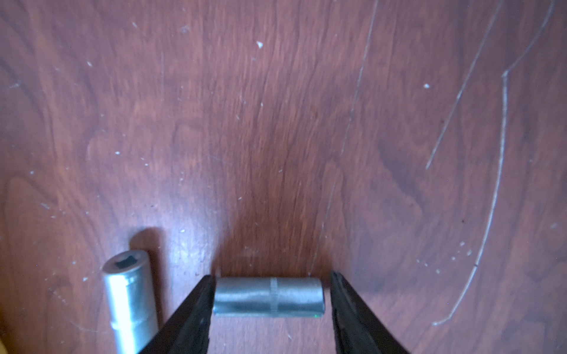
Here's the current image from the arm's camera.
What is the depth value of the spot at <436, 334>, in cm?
10.4
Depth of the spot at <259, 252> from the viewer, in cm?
9.3
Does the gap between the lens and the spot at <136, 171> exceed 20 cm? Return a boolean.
False
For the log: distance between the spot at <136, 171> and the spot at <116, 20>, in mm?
53
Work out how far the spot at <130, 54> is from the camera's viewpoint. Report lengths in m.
0.075
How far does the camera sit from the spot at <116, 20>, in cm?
7.3
